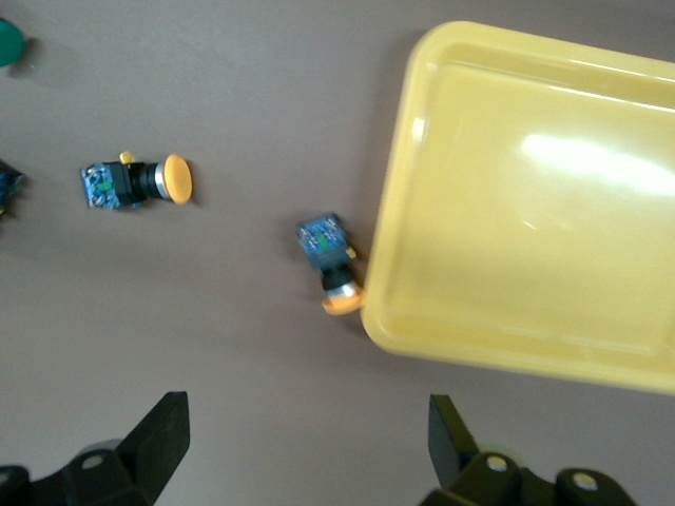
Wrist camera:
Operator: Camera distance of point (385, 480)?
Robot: About 42.8 centimeters
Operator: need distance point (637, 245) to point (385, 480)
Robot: About 33.8 centimeters
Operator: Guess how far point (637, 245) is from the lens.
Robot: About 36.8 centimeters
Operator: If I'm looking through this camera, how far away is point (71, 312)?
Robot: About 37.5 centimeters
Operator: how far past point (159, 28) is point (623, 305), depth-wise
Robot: About 6.5 centimeters
